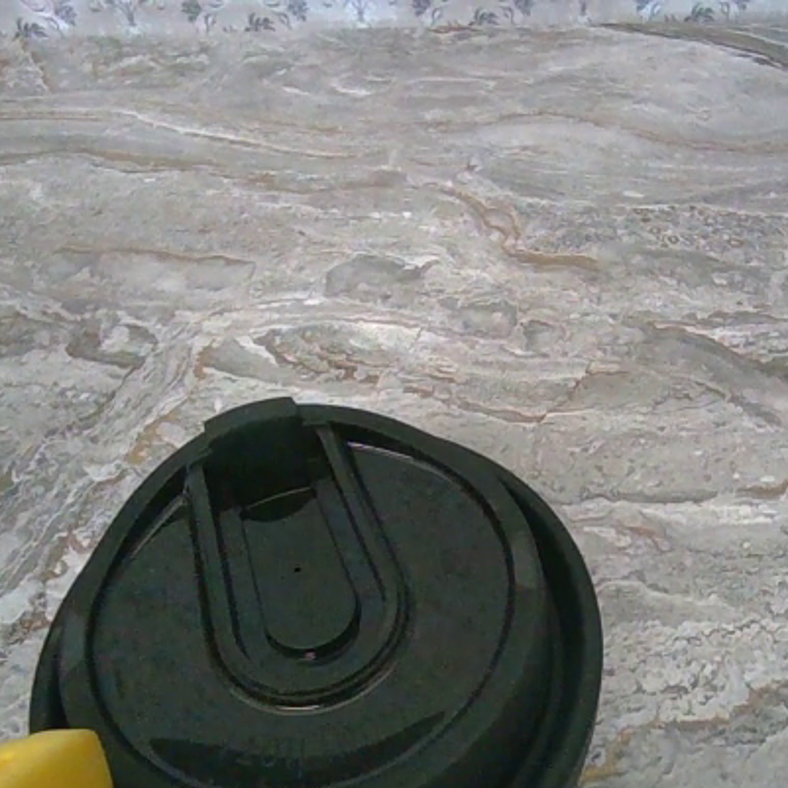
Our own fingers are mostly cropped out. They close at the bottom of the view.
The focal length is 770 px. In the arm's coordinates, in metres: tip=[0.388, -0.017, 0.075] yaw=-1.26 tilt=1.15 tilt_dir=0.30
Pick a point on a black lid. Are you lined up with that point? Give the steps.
Black lid: pixel (321, 671)
Where the gripper would land if lowered vertically: (486, 783)
Offset right in the image: about -0.023 m
Offset up in the image: about 0.015 m
Image right, in the arm's axes = (cos(yaw), sin(yaw)) = (cos(-1.26), sin(-1.26)) = (0.306, -0.952)
Image up, in the arm's axes = (-sin(yaw), cos(yaw)) = (0.952, 0.306)
Move = offset right * image right + offset up * image up = -0.023 * (0.306, -0.952) + 0.015 * (0.952, 0.306) = (0.007, 0.026) m
Goal = tip + move = (0.388, -0.017) + (0.007, 0.026) = (0.395, 0.009) m
Length of the move = sqrt(0.007^2 + 0.026^2) = 0.027 m
Lined up (within 0.02 m)? 0.027 >= 0.02, so no
